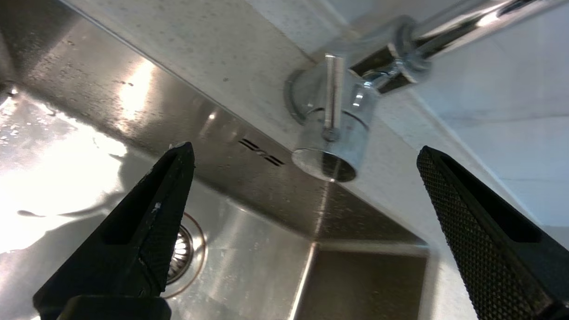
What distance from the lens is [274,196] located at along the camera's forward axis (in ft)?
1.307

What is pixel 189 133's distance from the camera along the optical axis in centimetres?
30.7

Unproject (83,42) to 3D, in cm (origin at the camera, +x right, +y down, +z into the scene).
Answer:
(-14.9, -8.7, 22.0)

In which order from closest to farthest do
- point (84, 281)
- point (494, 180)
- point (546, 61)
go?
point (84, 281)
point (546, 61)
point (494, 180)

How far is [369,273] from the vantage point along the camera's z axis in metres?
0.430

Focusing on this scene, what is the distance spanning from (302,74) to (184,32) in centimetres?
9.7

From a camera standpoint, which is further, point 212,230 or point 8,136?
point 212,230

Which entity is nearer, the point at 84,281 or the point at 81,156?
the point at 84,281

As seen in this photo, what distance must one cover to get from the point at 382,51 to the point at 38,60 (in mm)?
296

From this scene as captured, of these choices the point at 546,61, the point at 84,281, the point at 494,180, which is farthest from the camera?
the point at 494,180

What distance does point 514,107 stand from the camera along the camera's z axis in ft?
0.935

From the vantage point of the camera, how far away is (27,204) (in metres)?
0.338

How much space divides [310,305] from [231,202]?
210mm

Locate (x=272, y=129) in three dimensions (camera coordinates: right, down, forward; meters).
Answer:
(-0.010, -0.026, 0.258)

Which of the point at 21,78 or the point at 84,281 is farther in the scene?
the point at 21,78

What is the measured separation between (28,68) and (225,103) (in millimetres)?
215

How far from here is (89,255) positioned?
0.235 feet

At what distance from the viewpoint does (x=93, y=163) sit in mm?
381

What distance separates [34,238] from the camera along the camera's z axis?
337 millimetres

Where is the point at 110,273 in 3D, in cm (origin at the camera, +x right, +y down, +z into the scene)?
(-4.0, 2.6, 6.8)

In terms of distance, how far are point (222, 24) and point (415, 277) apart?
1.209 ft

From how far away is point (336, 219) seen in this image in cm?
40.6

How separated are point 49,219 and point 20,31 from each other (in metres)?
0.218
